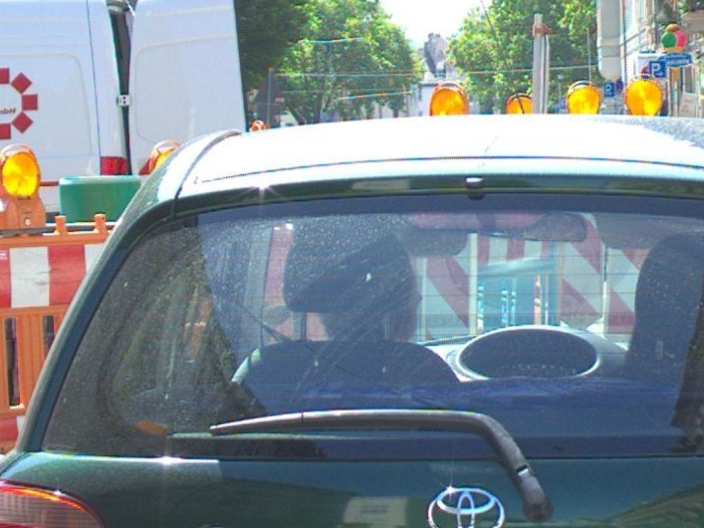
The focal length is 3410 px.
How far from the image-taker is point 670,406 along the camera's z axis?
5.67 m

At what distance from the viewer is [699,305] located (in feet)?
18.7

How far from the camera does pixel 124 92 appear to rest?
2512cm

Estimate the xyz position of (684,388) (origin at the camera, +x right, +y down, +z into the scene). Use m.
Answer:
(0.49, 0.18, 5.05)

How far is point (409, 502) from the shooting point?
4630 mm

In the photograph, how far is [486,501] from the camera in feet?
15.4

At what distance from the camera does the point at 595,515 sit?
461 centimetres

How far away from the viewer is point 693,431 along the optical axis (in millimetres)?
5674

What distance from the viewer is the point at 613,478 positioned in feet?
15.9

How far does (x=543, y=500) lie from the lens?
4.58 m
